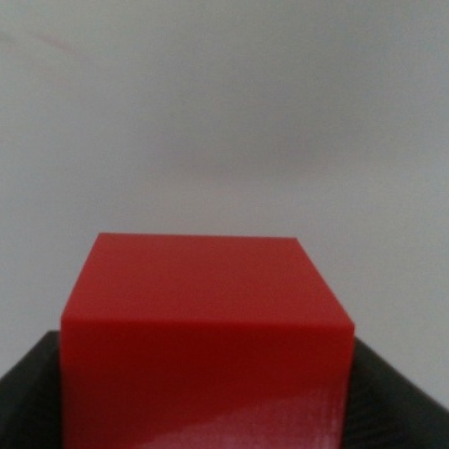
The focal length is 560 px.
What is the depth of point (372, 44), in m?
0.179
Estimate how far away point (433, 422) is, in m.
0.083
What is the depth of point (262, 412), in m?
0.101
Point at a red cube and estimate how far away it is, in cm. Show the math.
Pixel: (207, 342)
Edge pixels: (61, 341), (353, 341)
Size in pixels = 353 − 61 = 292 px
Real size ≈ 5.1 cm
Distance from the camera = focal length × real size ÷ size in pixels = 560 × 5.1 ÷ 292 = 9.8 cm
